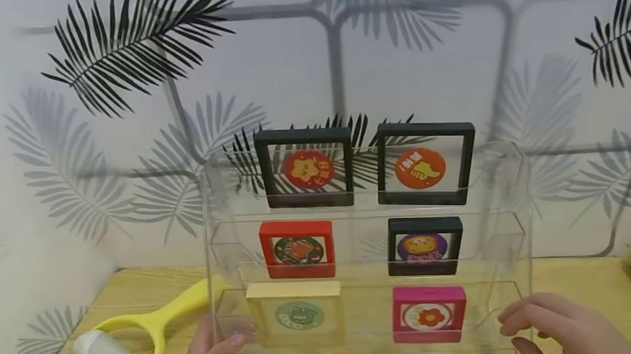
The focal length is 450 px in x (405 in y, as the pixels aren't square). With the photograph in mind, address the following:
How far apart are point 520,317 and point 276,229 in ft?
0.780

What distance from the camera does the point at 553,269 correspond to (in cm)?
63.2

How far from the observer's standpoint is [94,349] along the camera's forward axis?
1.721ft

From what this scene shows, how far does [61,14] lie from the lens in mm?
537

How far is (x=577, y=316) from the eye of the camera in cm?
32.5

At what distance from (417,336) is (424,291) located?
5.9 cm

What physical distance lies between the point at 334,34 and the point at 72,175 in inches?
15.81

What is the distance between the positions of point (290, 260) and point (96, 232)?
14.30 inches

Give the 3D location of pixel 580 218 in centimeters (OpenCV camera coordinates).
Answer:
(37.8, 6.4, 62.2)

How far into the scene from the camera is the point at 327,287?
0.413 meters

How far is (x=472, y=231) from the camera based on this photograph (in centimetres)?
63.7

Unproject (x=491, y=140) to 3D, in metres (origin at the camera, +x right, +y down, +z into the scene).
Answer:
(0.226, -0.051, 0.579)

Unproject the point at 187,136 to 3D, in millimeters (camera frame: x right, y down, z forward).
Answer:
(-161, -55, 600)

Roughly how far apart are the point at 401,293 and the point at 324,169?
15.5 centimetres

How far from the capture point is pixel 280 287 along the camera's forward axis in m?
0.420

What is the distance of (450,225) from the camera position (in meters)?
0.428

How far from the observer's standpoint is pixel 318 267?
467 millimetres
